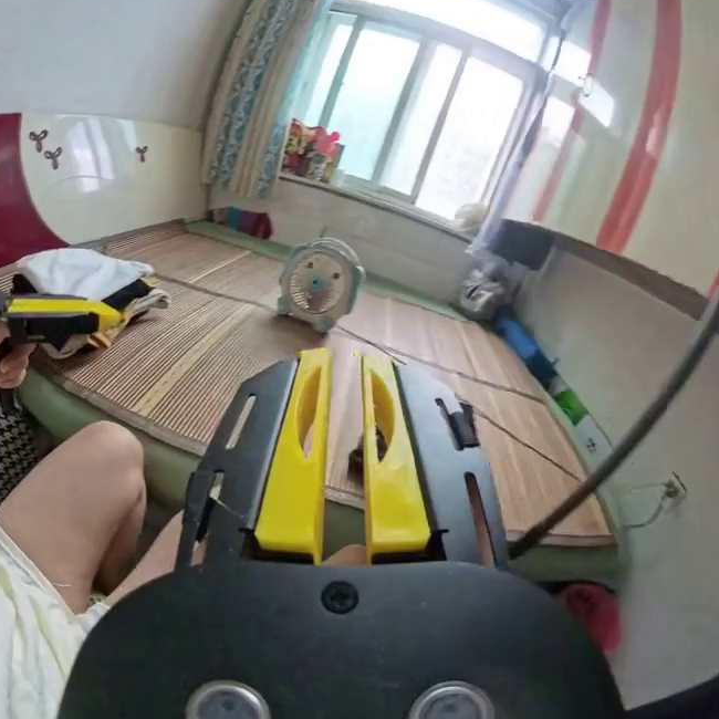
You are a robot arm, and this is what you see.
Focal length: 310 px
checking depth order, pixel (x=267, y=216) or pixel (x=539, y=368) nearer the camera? Pixel (x=539, y=368)
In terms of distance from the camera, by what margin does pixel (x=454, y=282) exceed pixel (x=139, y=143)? Around 3.6 feet
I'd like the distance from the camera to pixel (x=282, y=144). Around 6.1 feet
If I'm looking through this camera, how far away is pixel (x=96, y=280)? Around 2.3 feet
